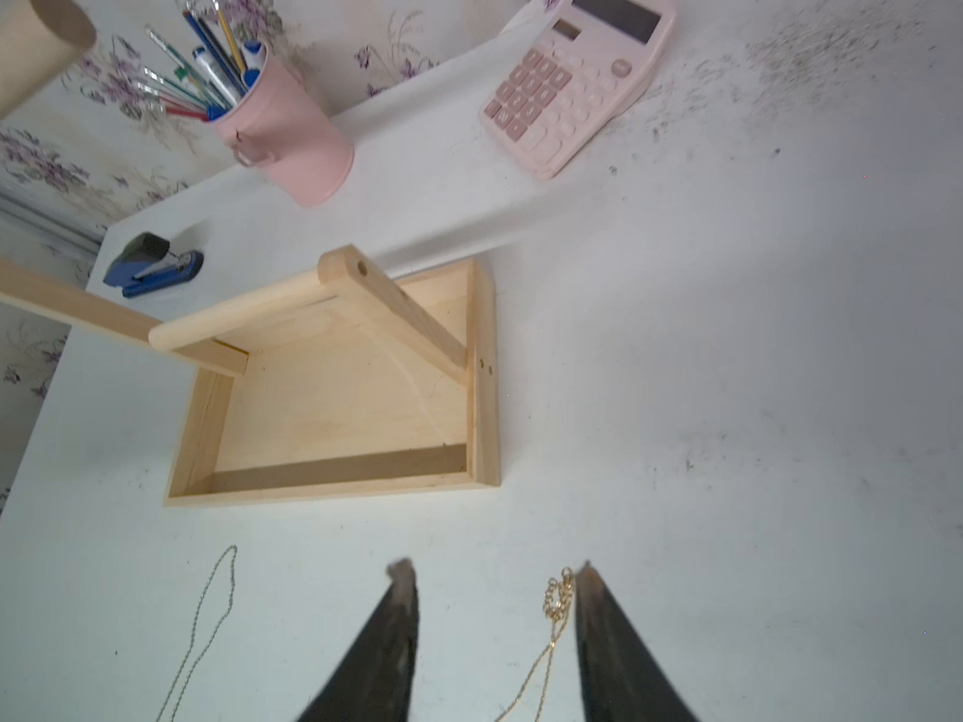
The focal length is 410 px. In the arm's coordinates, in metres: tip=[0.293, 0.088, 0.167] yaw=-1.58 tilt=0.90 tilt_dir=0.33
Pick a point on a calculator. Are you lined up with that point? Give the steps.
Calculator: pixel (575, 80)
Spot straight below the gripper: (600, 554)
Offset right in the picture ~ 0.012 m (measured in the arm's xy plane; from this camera angle, the point appears left of the landing spot)
Offset up in the picture ~ 0.338 m
Picture right, in the arm's axes = (cos(yaw), sin(yaw)) = (cos(-1.58), sin(-1.58)) = (-0.009, -1.000)
Picture up, in the arm's axes = (-sin(yaw), cos(yaw)) = (1.000, -0.009)
Move = offset right * picture right + offset up * picture up = 0.012 * (-0.009, -1.000) + 0.338 * (1.000, -0.009) = (0.338, -0.015) m
New position = tip + move = (0.293, 0.088) + (0.338, -0.015) = (0.631, 0.073) m
Distance to move = sqrt(0.338**2 + (-0.015)**2) = 0.338 m
Lined up (within 0.02 m)? 0.338 >= 0.02, so no
